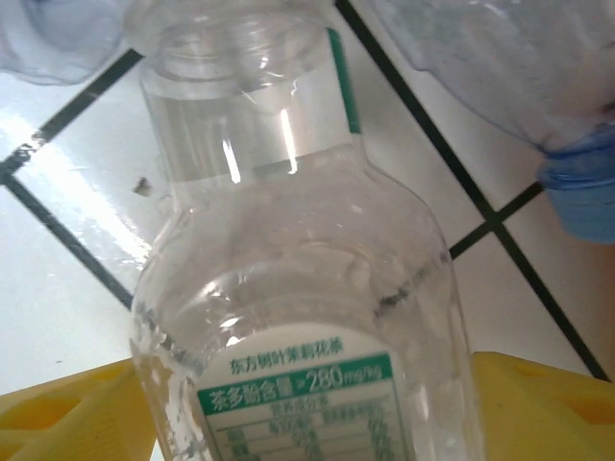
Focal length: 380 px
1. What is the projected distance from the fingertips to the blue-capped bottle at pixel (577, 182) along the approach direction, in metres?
0.035 m.
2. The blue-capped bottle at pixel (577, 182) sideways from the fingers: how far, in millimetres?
75 mm right.
